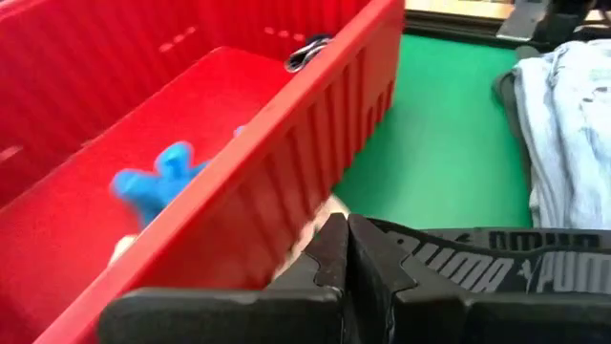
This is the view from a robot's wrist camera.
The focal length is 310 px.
Operator: Is the gap between the camera and the spot at (330, 247) smaller than 10 centimeters?
Robot: Yes.
Operator: what depth is the spot at (60, 45) at
Robot: I'd estimate 42.4 centimeters.
Operator: Which has the larger depth value, the spot at (254, 268) or the spot at (471, 65)?
Robot: The spot at (471, 65) is farther.
Operator: Taking the spot at (322, 64) as the reference, how far behind it is the spot at (593, 167) in depth?
Robot: Roughly 7.3 centimeters farther from the camera.
Operator: how far is it the spot at (593, 167) to the spot at (60, 45)
Robot: The distance is about 66.0 centimeters.
